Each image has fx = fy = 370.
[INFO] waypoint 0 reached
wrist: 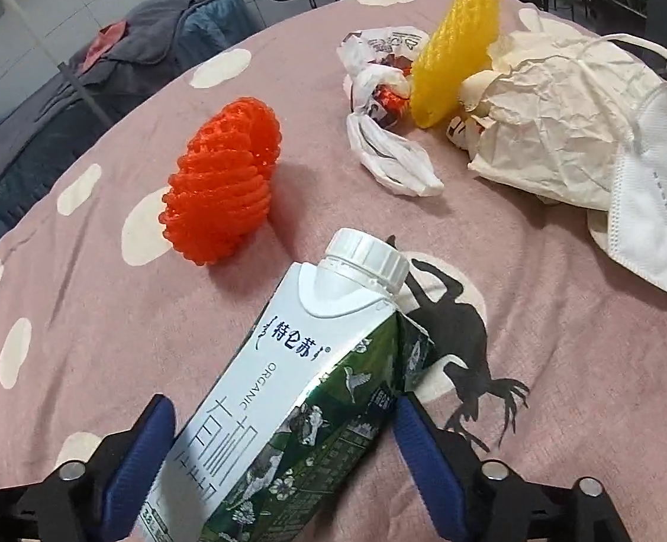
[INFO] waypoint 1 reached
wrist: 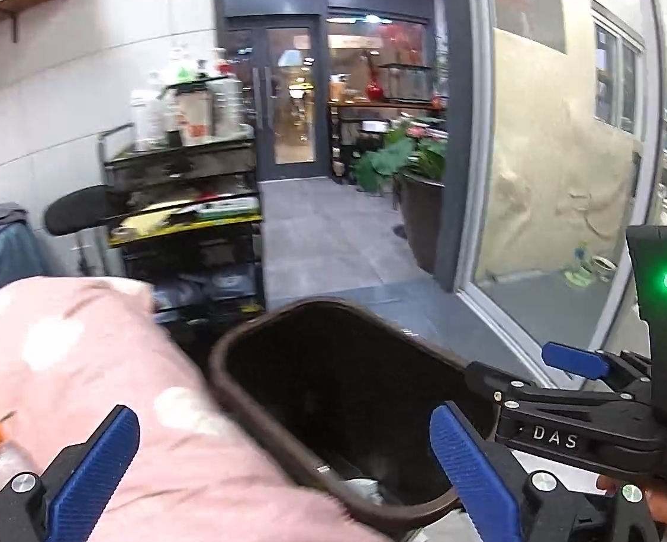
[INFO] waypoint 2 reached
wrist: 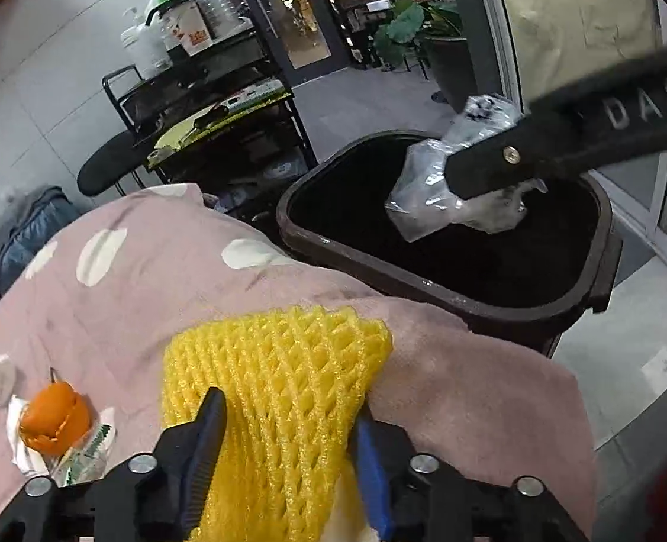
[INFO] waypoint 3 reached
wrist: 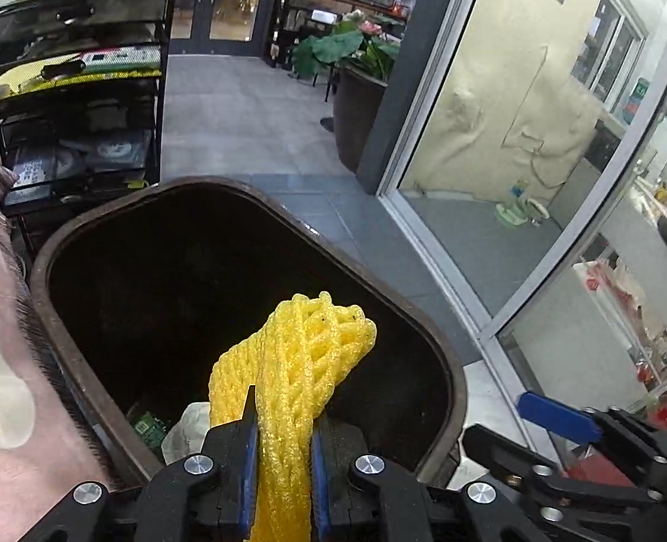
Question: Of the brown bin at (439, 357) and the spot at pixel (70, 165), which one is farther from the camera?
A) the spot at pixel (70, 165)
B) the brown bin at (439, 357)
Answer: A

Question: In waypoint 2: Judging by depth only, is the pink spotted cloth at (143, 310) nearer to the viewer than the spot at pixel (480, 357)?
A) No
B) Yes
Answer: A

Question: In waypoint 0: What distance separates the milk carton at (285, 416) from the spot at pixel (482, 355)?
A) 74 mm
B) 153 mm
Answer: A

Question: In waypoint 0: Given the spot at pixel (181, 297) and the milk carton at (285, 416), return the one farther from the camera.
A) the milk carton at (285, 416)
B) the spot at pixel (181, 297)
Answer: B

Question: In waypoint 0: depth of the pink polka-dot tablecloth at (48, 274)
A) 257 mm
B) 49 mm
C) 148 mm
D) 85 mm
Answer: A

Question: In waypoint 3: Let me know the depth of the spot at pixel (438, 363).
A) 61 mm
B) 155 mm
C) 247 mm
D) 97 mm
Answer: C

